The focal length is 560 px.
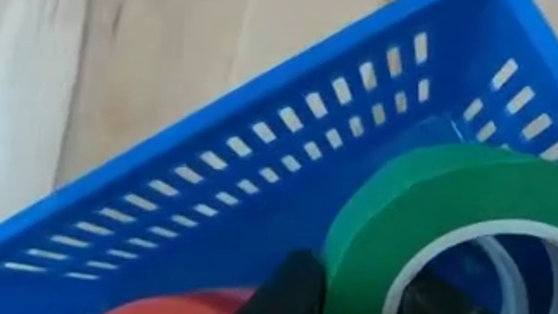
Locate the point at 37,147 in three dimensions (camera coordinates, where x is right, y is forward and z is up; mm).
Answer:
(-103, 242, 4)

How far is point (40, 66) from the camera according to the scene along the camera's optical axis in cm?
25.2

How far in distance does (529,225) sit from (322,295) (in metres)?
0.035

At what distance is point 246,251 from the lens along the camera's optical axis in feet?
0.639

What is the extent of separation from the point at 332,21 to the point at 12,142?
0.146 m

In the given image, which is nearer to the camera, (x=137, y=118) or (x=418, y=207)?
(x=418, y=207)

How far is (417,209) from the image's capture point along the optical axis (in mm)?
87

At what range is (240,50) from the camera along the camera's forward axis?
0.232 m

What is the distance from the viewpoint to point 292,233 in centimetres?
19.3

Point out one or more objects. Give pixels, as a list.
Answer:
- green tape roll (503,294)

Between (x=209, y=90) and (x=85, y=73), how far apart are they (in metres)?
0.058

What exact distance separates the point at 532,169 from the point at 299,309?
0.139 ft

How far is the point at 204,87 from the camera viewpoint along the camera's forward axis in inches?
9.12

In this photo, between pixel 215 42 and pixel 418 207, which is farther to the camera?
pixel 215 42

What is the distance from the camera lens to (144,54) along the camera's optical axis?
0.793 ft

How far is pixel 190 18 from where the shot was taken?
24.1 cm

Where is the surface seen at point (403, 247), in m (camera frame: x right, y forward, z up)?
(0.020, 0.087, -0.014)
